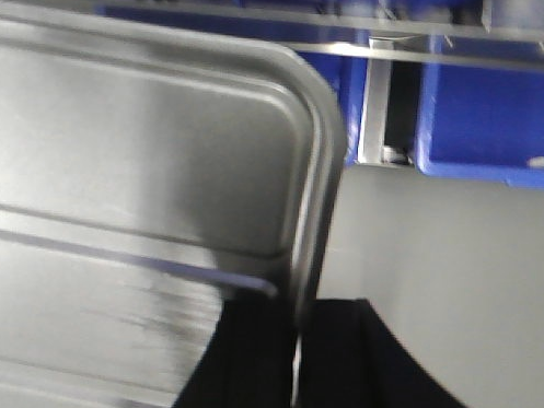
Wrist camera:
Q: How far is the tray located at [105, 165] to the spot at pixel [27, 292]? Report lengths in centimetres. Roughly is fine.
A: 4 cm.
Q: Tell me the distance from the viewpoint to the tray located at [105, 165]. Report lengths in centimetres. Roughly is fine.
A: 12 cm.
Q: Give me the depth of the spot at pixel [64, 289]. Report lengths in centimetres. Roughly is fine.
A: 13 cm.
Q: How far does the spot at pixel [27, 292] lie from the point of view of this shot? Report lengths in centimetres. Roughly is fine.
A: 14 cm.
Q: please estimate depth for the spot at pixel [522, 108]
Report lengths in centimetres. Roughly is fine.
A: 84 cm.
